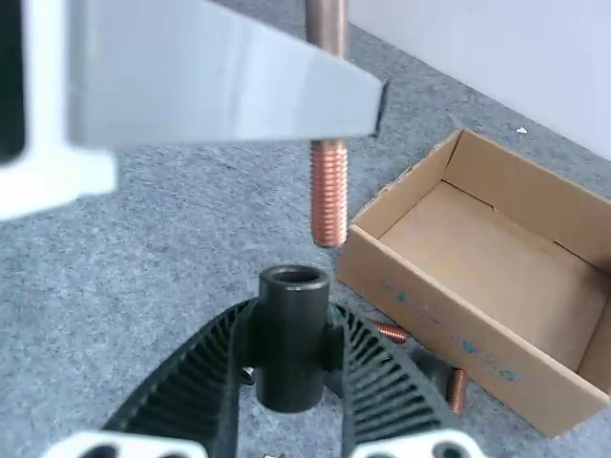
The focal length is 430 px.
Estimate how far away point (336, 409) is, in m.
0.232
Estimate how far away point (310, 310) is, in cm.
10.8
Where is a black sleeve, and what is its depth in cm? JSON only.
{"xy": [288, 334], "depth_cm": 10.8}
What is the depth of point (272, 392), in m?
0.114
